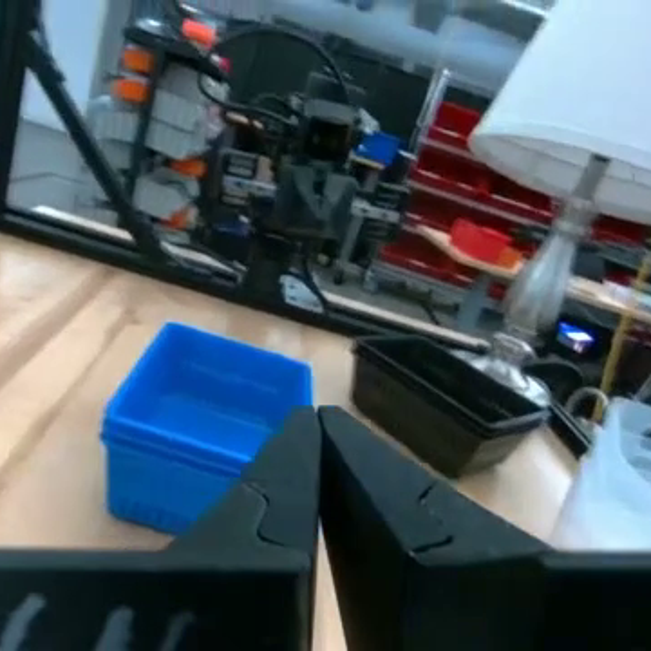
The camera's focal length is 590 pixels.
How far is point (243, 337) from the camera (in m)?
0.648
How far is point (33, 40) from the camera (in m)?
0.648
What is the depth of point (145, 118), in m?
2.608
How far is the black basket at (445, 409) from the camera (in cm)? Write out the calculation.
Actual size: about 15.1 cm
Opposite edges: (357, 359), (511, 450)
Size in pixels = sqrt((511 - 357)^2 + (450 - 359)^2) = 179 px
Depth = focal length * actual size / size in pixels = 590 * 15.1 / 179 = 49.8 cm
